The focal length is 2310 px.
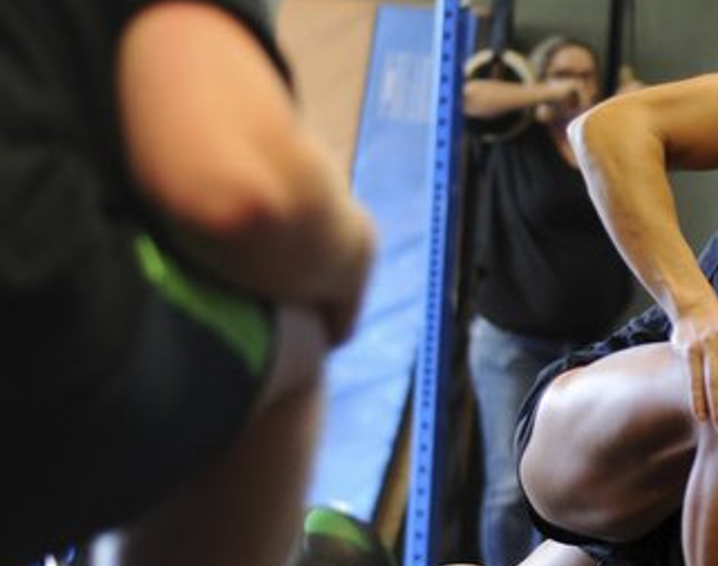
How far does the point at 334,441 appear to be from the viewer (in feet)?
21.1

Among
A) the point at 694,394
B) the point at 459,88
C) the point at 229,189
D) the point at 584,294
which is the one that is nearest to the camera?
the point at 229,189

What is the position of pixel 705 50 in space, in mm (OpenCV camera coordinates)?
(990, -666, 6566)

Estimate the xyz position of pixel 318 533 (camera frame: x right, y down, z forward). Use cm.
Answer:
(-8, 50, 458)

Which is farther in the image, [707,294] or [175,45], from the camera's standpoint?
[707,294]

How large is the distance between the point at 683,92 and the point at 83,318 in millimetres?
1255

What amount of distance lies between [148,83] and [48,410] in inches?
7.2

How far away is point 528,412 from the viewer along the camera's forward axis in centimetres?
254

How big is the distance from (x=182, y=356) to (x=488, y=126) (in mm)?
4576

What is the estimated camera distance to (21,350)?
1.23 meters

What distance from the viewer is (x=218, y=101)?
4.02ft

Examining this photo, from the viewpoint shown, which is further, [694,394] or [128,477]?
[694,394]

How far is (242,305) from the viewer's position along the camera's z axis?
4.31 ft

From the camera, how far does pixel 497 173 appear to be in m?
6.07

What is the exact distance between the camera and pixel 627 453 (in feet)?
7.77

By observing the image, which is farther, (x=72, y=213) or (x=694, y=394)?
(x=694, y=394)

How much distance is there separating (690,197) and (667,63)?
1.30 feet

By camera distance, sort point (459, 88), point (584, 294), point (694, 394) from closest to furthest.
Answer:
point (694, 394), point (459, 88), point (584, 294)

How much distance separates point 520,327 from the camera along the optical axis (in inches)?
234

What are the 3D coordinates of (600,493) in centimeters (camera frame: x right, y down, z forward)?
(25, 22, 240)

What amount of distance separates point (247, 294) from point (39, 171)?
144 millimetres

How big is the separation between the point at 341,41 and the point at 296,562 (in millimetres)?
2586

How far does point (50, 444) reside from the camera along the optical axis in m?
1.27
